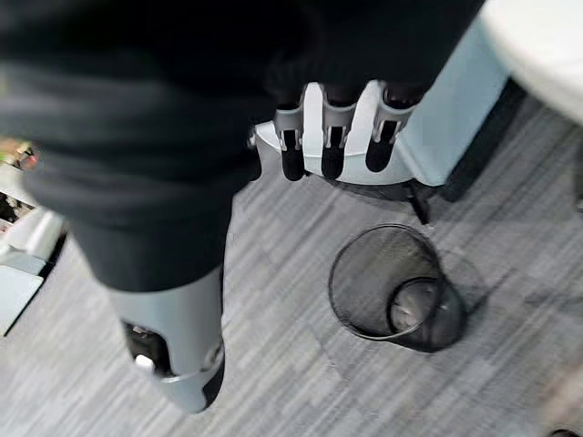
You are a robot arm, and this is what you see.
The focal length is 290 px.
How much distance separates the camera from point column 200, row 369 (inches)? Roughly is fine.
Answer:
3 inches.
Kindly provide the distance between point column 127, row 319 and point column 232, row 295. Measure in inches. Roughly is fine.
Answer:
44 inches.
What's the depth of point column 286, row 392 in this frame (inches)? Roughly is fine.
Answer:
32 inches.
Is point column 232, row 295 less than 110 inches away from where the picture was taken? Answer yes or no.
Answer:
Yes.
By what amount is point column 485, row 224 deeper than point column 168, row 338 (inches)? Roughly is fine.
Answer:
25 inches.
